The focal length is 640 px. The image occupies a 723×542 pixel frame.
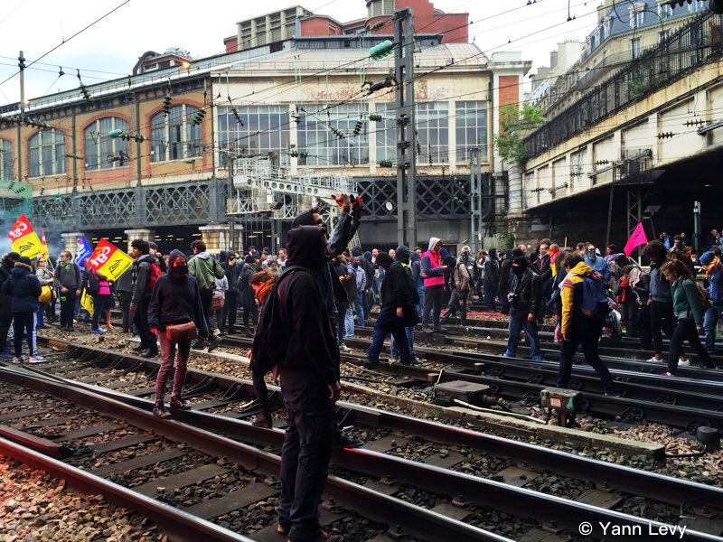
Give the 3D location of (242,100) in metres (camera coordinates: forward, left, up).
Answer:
(38.31, 7.15, 10.25)

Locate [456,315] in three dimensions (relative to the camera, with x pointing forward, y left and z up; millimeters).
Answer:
(18125, -2714, -1274)

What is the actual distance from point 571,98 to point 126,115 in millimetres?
29165

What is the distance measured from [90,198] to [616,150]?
34.7 metres

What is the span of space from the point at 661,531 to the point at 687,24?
18.3 metres

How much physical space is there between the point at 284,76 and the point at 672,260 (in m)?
31.9

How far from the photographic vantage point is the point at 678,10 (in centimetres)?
4391

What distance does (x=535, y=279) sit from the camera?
10.6 meters

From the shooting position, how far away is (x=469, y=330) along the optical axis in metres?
15.0

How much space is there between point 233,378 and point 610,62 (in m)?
42.9

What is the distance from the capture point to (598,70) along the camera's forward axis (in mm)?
40406

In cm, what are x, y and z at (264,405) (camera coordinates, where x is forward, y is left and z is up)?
(546, 83, -115)

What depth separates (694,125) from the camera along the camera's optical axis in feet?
56.1

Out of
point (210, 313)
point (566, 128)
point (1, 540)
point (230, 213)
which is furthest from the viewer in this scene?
point (230, 213)

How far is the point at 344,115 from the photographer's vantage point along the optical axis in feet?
125

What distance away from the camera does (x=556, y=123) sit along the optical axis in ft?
97.1

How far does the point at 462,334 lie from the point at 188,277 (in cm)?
883

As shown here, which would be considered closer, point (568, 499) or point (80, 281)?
point (568, 499)

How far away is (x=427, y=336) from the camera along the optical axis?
13.8m

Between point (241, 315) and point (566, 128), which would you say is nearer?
point (241, 315)

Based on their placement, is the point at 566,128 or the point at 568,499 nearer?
the point at 568,499

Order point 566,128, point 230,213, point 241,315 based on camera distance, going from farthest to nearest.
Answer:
point 230,213
point 566,128
point 241,315

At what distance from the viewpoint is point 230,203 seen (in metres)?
36.1
